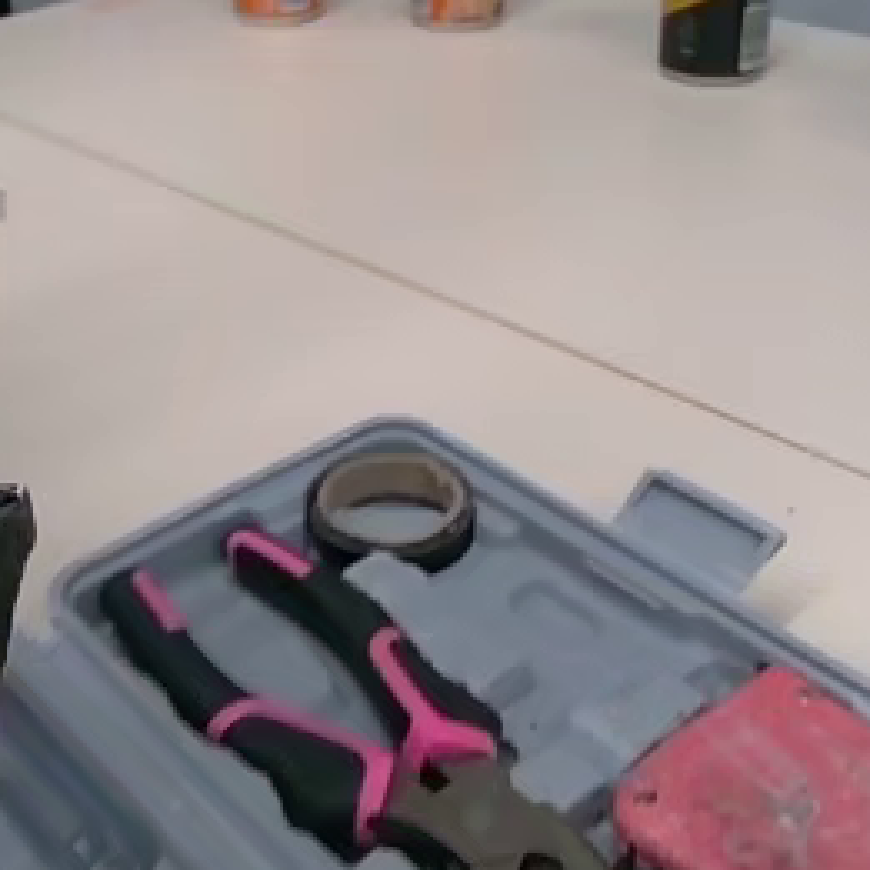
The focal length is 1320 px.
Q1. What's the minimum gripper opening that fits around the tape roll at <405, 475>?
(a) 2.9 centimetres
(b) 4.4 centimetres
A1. b

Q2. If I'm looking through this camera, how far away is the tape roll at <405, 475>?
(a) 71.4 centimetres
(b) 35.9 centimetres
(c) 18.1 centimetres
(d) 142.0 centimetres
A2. b

